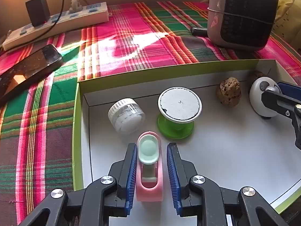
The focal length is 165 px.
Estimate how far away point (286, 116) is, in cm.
11.3
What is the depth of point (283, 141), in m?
0.135
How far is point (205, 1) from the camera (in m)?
0.422
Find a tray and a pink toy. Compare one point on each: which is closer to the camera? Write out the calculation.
Tray: at (87, 95), depth ≈ 14.5 cm
Pink toy: at (149, 188), depth ≈ 9.5 cm
Comparison: 9.5 < 14.5
Answer: pink toy
